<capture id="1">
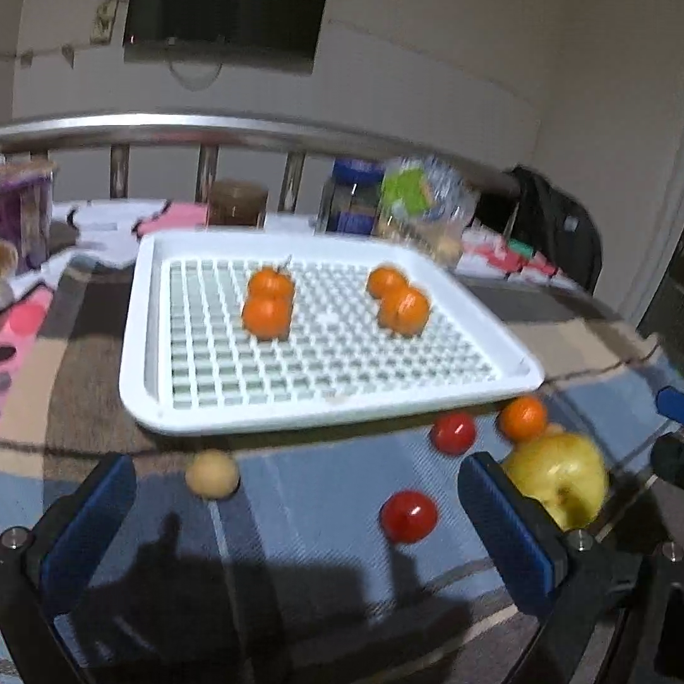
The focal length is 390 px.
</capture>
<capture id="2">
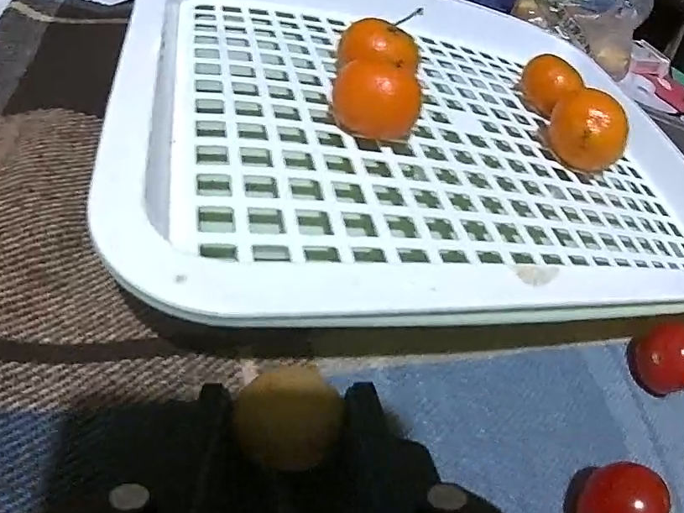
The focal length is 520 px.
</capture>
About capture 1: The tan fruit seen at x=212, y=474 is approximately 2.7 centimeters in width.
